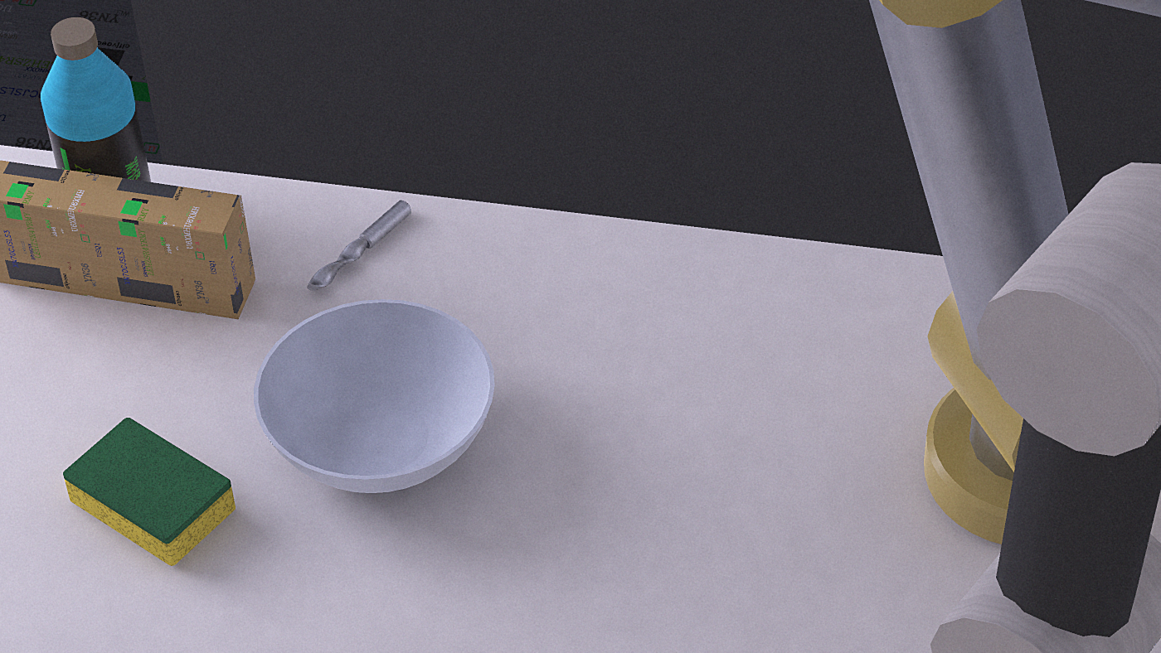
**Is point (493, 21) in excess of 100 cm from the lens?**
yes

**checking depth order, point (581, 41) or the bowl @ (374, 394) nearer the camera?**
bowl @ (374, 394)

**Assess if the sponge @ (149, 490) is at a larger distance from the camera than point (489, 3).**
no

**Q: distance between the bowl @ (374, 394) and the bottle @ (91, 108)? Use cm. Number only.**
28

